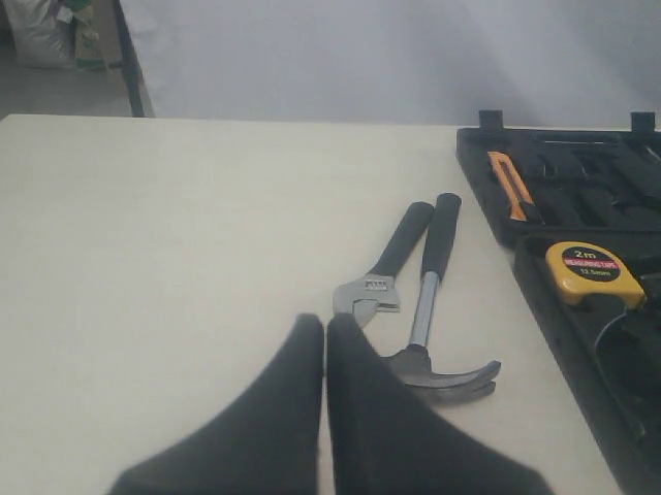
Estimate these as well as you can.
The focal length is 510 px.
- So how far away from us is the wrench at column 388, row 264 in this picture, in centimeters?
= 39.7
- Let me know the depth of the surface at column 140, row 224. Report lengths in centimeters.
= 45.0
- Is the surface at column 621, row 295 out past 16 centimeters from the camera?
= yes
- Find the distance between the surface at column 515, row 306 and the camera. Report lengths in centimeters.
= 37.3
